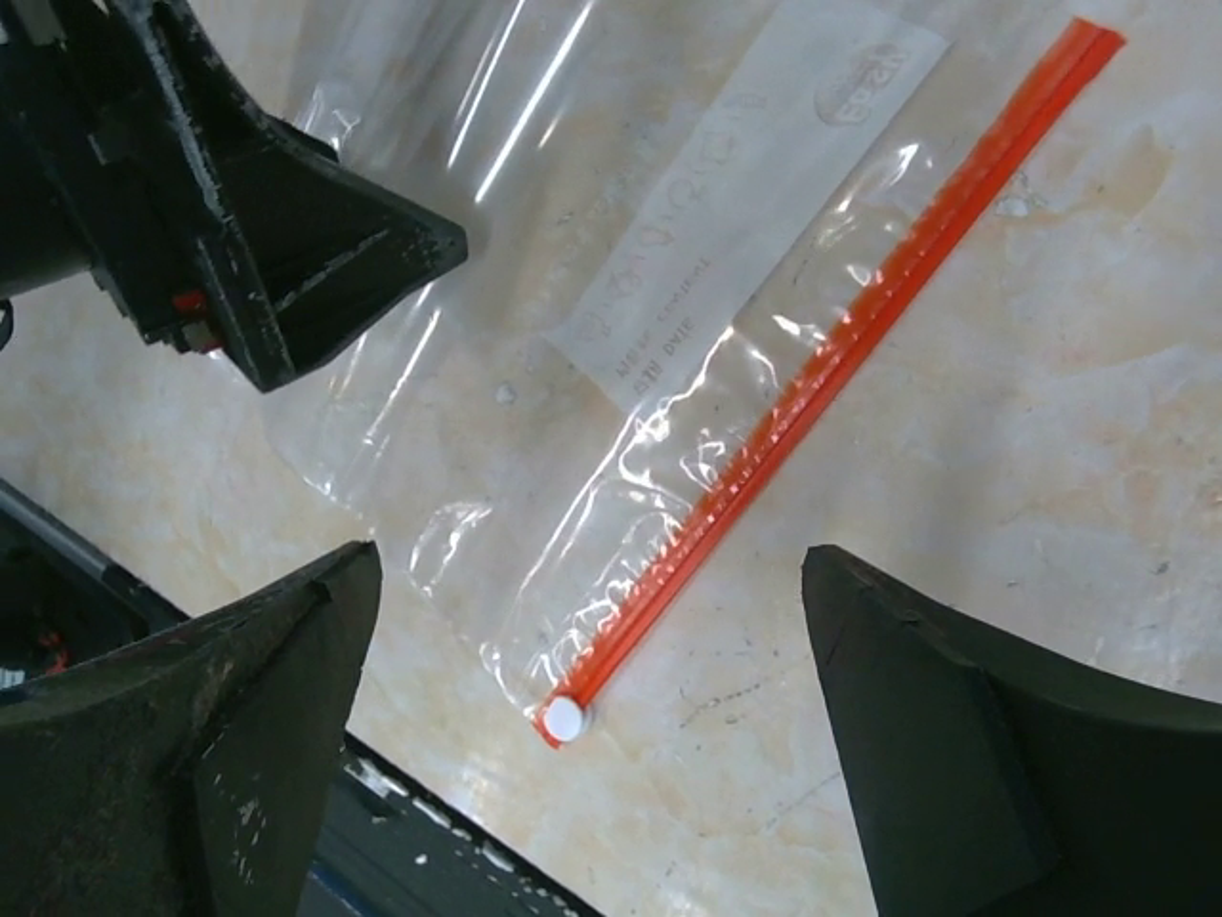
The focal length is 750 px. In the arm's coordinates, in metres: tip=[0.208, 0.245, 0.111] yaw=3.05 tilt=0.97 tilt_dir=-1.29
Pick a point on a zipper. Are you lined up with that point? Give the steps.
Zipper: at (1083, 48)
Spot straight below the gripper: (741, 532)
Error right in the picture ≈ 0.092 m
Error up in the picture ≈ 0.128 m
Picture right, in the arm's axes = (cos(yaw), sin(yaw)) = (cos(3.05), sin(3.05)) = (-0.996, 0.091)
Picture up, in the arm's axes = (-sin(yaw), cos(yaw)) = (-0.091, -0.996)
Move = error right * picture right + error up * picture up = 0.092 * (-0.996, 0.091) + 0.128 * (-0.091, -0.996) = (-0.103, -0.119) m
Target = tip + move = (0.208, 0.245) + (-0.103, -0.119) = (0.105, 0.126) m
Length of the move = sqrt((-0.103)^2 + (-0.119)^2) = 0.157 m
Lined up (within 0.02 m)? 0.157 >= 0.02, so no
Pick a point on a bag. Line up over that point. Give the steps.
Bag: at (707, 195)
Spot straight below the gripper: (741, 532)
Error right in the picture ≈ -0.010 m
Error up in the picture ≈ 0.107 m
Picture right, in the arm's axes = (cos(yaw), sin(yaw)) = (cos(3.05), sin(3.05)) = (-0.996, 0.091)
Picture up, in the arm's axes = (-sin(yaw), cos(yaw)) = (-0.091, -0.996)
Move = error right * picture right + error up * picture up = -0.010 * (-0.996, 0.091) + 0.107 * (-0.091, -0.996) = (0.000, -0.107) m
Target = tip + move = (0.208, 0.245) + (0.000, -0.107) = (0.208, 0.138) m
Length of the move = sqrt(0.000^2 + (-0.107)^2) = 0.107 m
Lined up already (within 0.02 m)? 0.107 >= 0.02, so no
